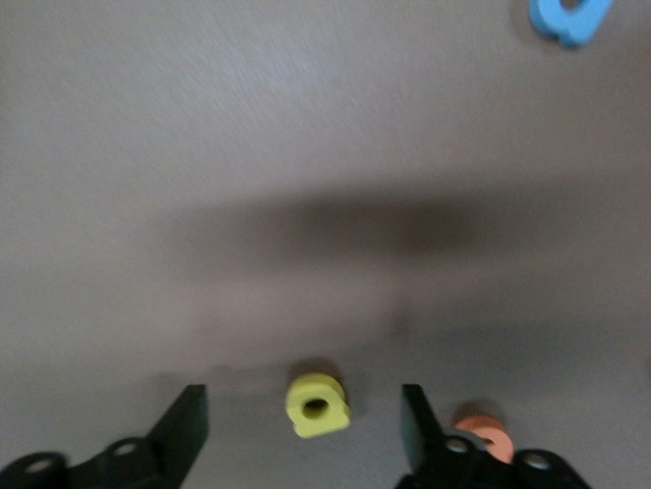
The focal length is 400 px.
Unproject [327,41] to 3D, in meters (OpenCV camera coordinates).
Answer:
(-0.001, -0.072, 0.137)

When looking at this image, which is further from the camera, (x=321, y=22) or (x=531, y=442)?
(x=531, y=442)

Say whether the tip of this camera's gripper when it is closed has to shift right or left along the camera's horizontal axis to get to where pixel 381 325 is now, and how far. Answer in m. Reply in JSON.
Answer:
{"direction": "right", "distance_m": 0.032}

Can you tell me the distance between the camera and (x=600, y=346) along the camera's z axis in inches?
6.50

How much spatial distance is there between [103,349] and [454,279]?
14.9cm

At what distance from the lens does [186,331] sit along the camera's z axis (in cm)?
16.4

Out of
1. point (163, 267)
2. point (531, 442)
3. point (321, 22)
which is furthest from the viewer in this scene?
point (531, 442)

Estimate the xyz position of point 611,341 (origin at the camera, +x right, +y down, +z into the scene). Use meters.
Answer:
(0.119, 0.039, 0.165)

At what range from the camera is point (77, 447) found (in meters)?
0.178

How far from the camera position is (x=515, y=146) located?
0.476 feet

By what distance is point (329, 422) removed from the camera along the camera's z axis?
16.9 centimetres

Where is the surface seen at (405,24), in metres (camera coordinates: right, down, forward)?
(0.026, -0.077, 0.135)

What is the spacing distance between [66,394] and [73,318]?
37 millimetres

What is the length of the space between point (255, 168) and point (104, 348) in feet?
0.332

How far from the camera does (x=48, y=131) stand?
0.144 meters

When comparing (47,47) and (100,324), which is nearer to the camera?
(47,47)

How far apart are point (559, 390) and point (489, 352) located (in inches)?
1.48

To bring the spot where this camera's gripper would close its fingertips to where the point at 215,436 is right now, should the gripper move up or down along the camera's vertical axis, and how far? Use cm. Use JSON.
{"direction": "down", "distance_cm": 2.2}

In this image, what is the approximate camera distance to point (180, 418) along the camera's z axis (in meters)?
0.128

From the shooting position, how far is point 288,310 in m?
0.161

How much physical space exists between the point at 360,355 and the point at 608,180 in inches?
4.64

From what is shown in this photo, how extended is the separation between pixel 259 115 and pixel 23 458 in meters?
0.123

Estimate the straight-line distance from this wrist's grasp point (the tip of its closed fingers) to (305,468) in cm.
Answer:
4.2

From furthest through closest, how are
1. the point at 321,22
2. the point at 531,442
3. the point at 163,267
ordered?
the point at 531,442 → the point at 163,267 → the point at 321,22

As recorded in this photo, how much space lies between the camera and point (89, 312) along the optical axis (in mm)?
162

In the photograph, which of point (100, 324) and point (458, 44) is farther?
point (100, 324)

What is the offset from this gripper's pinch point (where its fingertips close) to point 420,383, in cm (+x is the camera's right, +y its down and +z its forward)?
(5.0, -0.4, 0.5)
